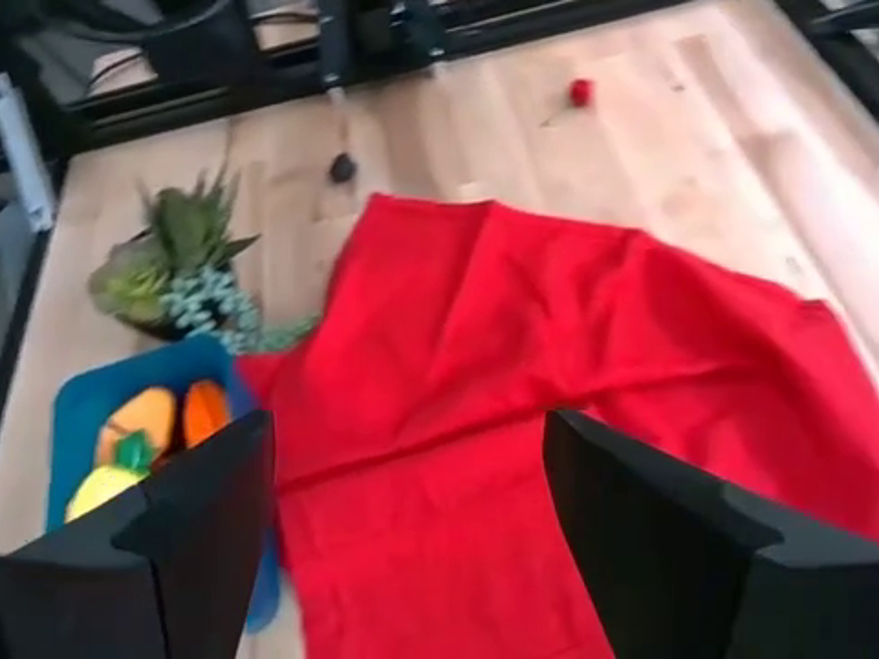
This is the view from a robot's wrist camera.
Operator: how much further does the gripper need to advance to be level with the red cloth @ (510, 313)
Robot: Approx. 0.313 meters
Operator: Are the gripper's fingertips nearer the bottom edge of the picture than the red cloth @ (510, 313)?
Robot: Yes
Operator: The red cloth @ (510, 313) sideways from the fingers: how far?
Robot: Right by 0.096 meters
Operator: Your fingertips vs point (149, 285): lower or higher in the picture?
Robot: Lower
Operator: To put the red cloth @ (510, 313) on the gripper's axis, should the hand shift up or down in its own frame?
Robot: Down
